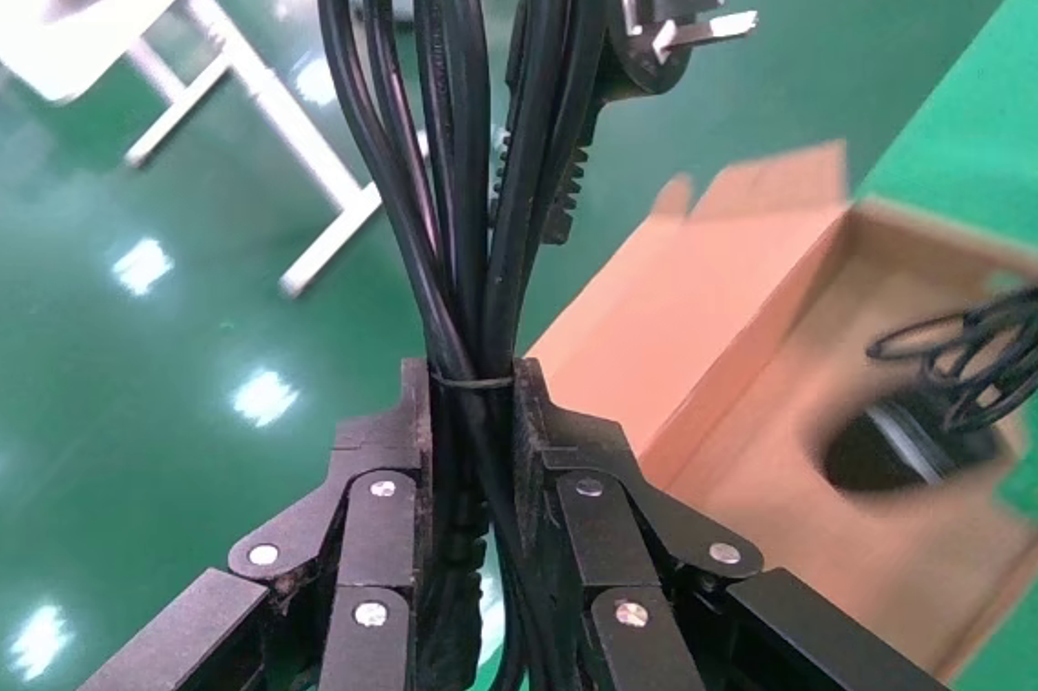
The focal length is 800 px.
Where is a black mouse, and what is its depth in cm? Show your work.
Position in the image: (892, 453)
Opposite edges: (885, 395), (924, 483)
Span in the image = √((924 − 885)² + (483 − 395)²) = 96 px
Real span ≈ 4.8 cm
Depth = focal length × real span ÷ span in the image = 800 × 4.8 ÷ 96 = 40.0 cm
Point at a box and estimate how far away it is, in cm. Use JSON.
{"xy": [716, 330], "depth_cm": 44.5}
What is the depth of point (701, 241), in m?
0.51
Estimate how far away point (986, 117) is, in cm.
48.7
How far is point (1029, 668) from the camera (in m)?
0.36
